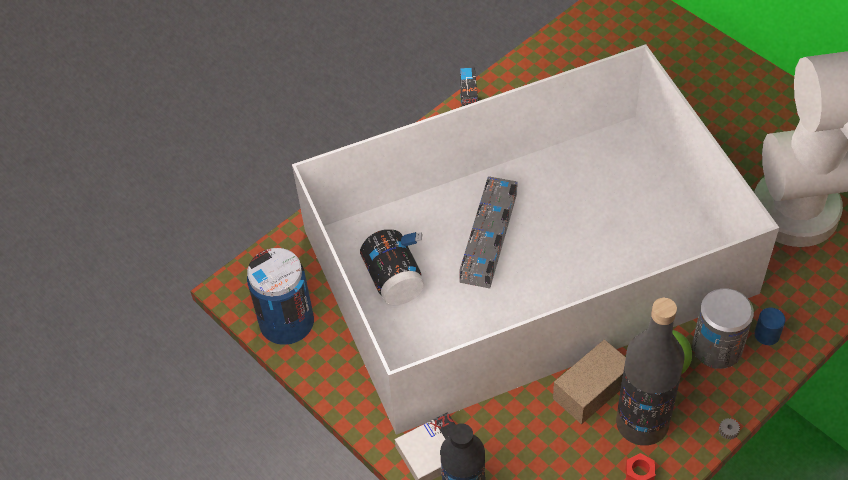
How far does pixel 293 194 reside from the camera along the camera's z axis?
332.0cm

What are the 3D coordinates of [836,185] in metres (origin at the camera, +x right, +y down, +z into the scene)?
(0.616, -0.081, 1.935)

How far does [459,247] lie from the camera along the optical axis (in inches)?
80.97

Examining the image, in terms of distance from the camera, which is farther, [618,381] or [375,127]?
[375,127]

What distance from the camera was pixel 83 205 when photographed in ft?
10.92

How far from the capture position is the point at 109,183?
3.37 meters

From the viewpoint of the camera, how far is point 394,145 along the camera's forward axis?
2009mm

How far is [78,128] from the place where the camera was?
348.7 centimetres

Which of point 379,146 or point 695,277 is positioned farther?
point 379,146

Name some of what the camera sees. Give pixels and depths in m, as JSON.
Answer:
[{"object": "jar", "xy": [280, 296], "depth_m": 1.863}, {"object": "gear", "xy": [731, 430], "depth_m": 1.837}]

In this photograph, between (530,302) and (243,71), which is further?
(243,71)

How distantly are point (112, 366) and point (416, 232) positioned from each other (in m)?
1.24

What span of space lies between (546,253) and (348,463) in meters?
1.02

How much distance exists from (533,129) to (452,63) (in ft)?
4.87

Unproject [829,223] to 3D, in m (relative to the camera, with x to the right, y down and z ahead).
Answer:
(0.630, -0.026, 2.013)

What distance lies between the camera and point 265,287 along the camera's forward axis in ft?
6.08

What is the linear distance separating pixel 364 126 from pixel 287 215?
13.63 inches

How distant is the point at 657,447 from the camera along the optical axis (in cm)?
183.9
